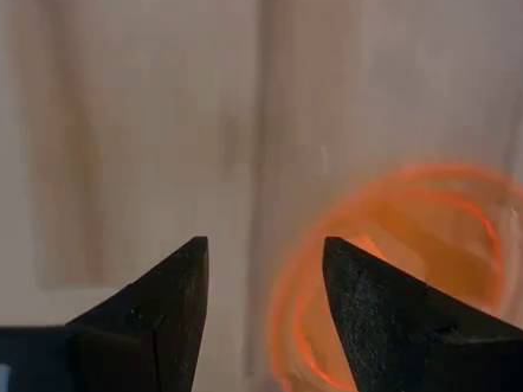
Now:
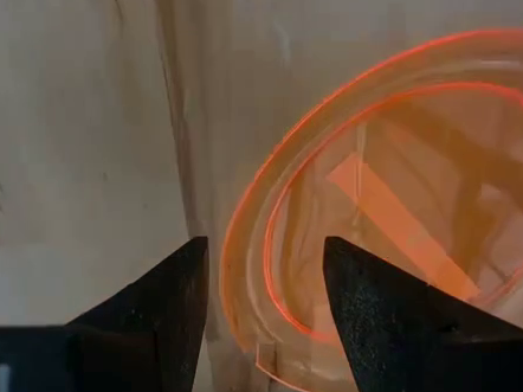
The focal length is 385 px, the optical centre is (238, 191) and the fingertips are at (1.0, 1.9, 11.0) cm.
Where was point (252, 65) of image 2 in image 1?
[305, 170]
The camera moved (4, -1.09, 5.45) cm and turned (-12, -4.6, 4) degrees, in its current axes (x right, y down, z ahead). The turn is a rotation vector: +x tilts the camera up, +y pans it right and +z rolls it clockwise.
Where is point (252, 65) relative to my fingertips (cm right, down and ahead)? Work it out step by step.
In image 1: (305, 170)
Lens distortion: small
Corrected for the turn = (305, 170) rotated by (12, 4.6, -4) degrees = (336, 80)
Shift in x = 336 - 252 = 84 px
Pixels from centre = 336 - 238 = 98 px
Depth = (focal length * move right - pixels from centre * move ahead) / shift = (385 * 4 - 98 * 5.45) / 84 = (1540 - 534.1) / 84 = 1005.9 / 84 = 12.0 cm
Right of the camera = (x - centre x) * depth / focal length = (252 - 238) * 12.0 / 385 = 0.4 cm
Down from the camera = (y - centre y) * depth / focal length = (65 - 191) * 12.0 / 385 = -3.9 cm
Offset = (right, down, depth) - fingertips = (0.4, -3.9, 12.0) - (1.0, 1.9, 11.0) = (-0.6, -5.8, 1.0) cm
Between the fingers? no
